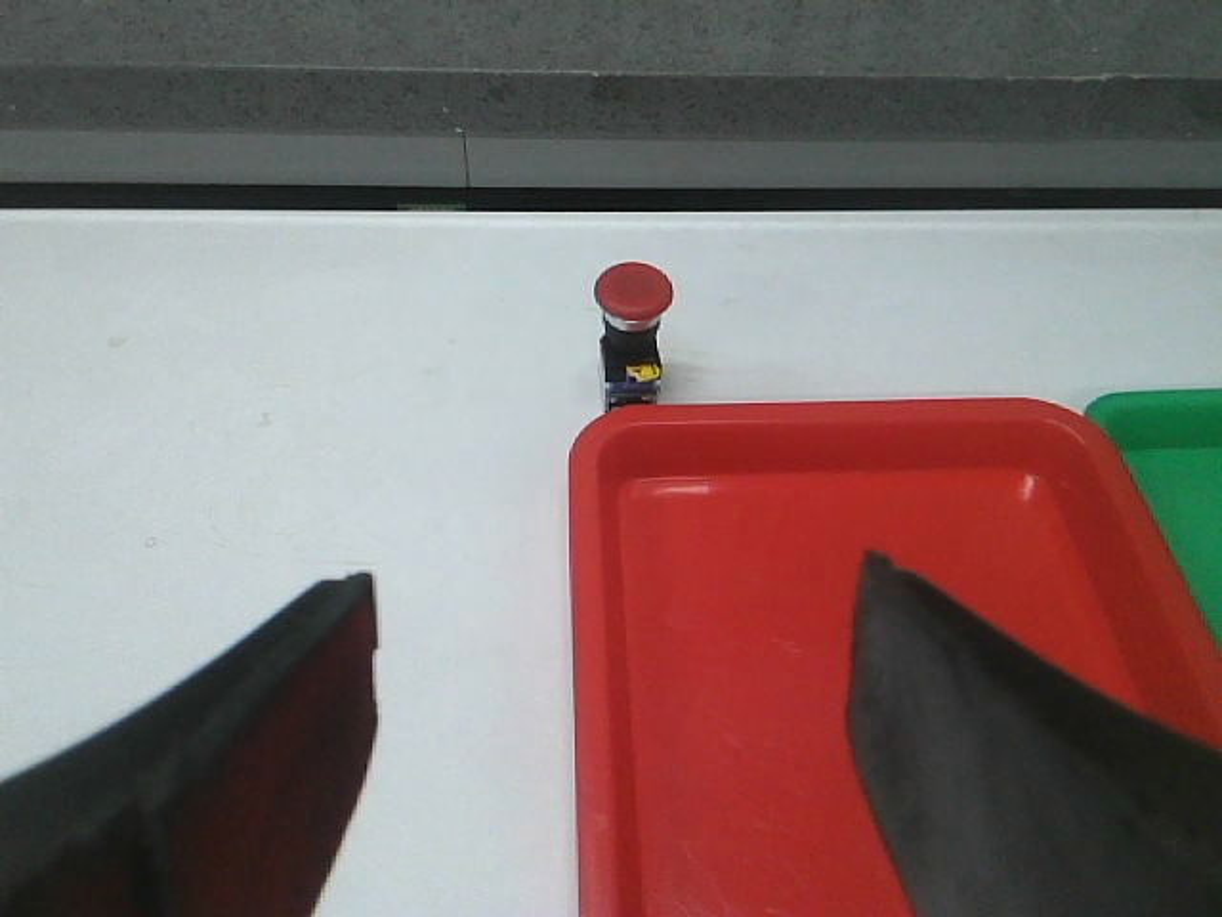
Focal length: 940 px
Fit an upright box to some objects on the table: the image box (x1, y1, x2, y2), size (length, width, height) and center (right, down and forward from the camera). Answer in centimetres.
- small bottle with red cap: [594, 262, 674, 411]; [3.9, 3.5, 7.4]; [1.0, -5.6, 48.0] cm

